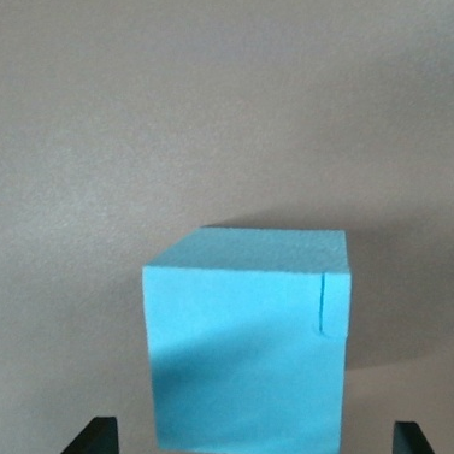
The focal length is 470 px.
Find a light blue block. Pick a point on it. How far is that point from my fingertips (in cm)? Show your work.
Where the fingertips would meet: at (256, 445), depth ≈ 16.4 cm
Light blue block: at (248, 305), depth ≈ 13.2 cm
Forward = object depth − fingertip depth = 13.2 − 16.4 = -3.2 cm
Right of the fingertips ≈ 0.0 cm
Down from the fingertips ≈ -5.2 cm
Distance = √(forward² + right² + down²) = √((-3.2)² + 0.0² + (-5.2)²) = 6.1 cm
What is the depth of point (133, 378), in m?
0.211
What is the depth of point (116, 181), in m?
0.187
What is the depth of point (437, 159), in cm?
17.3
